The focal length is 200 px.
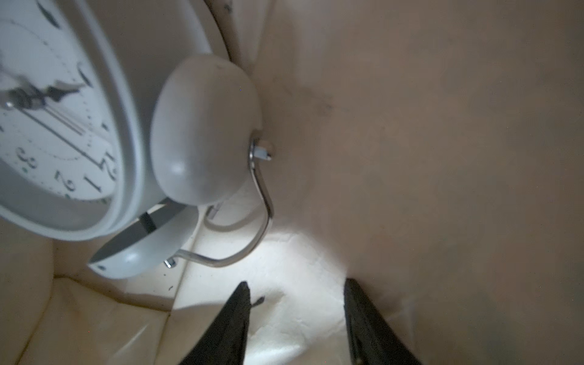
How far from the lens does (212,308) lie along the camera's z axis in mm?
142

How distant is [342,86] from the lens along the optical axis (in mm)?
84

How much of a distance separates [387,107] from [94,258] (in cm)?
13.3

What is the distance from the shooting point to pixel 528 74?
7.3cm

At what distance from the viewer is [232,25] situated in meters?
0.087

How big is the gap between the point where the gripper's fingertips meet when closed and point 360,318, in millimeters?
32

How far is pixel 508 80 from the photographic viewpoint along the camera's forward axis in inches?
2.93

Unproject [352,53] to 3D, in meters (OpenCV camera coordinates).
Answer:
(0.023, -0.046, 0.080)

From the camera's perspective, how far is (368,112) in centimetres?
8.6

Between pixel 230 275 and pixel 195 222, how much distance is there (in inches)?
1.92

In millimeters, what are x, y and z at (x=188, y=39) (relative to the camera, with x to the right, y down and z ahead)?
(-38, -47, 73)

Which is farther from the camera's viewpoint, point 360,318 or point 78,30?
point 360,318

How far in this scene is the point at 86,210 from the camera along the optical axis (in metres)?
0.078

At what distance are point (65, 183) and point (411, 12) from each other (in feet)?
0.462

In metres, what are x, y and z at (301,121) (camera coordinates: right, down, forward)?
(0.004, -0.025, 0.094)

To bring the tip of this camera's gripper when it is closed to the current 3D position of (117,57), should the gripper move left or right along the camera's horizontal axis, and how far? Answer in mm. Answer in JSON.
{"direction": "left", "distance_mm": 46}

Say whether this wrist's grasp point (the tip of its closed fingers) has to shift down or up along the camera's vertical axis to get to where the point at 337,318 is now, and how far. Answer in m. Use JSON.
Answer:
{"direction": "down", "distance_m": 0.026}

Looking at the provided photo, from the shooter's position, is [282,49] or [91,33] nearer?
[91,33]

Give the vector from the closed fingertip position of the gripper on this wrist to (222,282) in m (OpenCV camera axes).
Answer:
(-0.047, 0.012, 0.038)

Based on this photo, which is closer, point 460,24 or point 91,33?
point 91,33

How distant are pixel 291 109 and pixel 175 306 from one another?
156 millimetres

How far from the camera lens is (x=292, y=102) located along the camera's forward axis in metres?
0.092

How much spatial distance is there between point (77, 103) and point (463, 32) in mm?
131

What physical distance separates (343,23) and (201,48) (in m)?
0.054

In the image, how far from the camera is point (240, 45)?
3.50 inches
